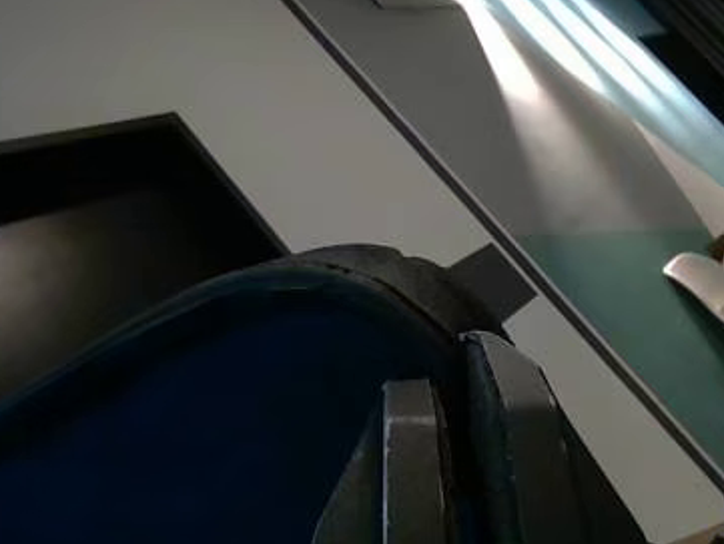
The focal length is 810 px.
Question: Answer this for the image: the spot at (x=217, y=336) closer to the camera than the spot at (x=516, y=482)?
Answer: no

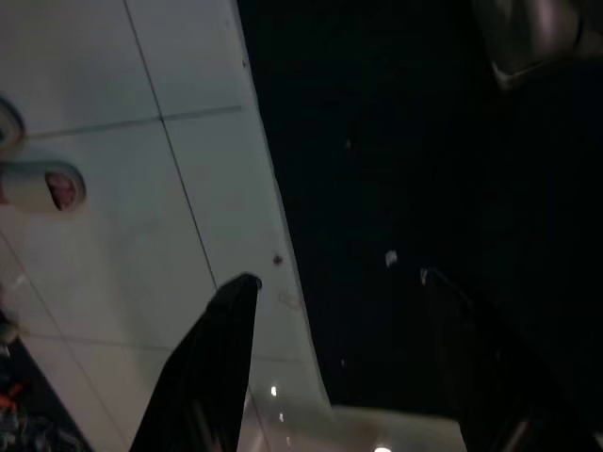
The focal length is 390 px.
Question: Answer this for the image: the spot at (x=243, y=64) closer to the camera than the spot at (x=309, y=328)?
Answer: yes

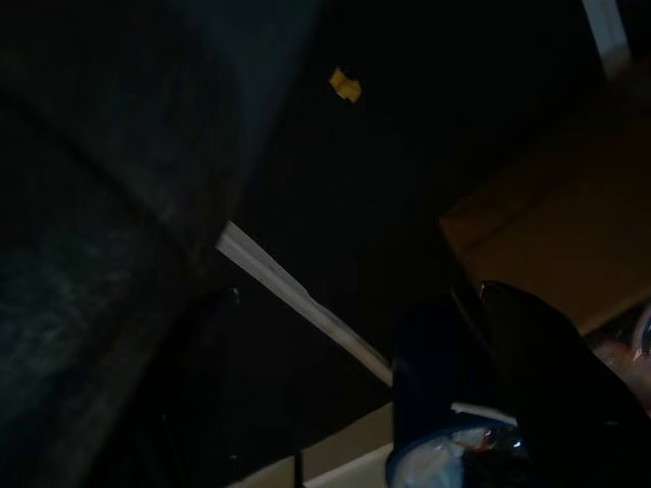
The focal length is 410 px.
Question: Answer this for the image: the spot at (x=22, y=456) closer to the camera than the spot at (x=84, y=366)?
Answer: yes

